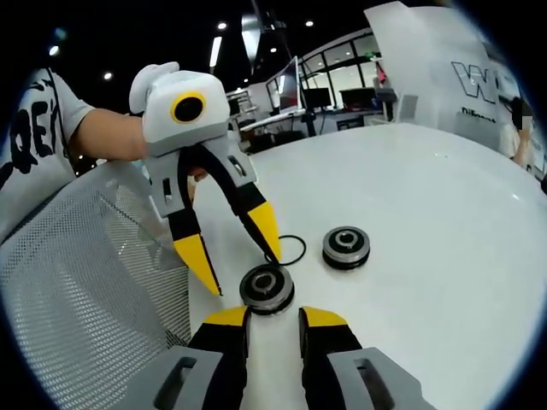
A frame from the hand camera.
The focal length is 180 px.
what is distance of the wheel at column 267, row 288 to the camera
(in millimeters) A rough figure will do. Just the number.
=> 124
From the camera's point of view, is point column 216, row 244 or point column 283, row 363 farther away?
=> point column 216, row 244
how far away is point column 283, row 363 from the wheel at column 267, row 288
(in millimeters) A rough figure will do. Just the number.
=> 57
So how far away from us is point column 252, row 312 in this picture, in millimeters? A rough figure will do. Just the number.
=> 122
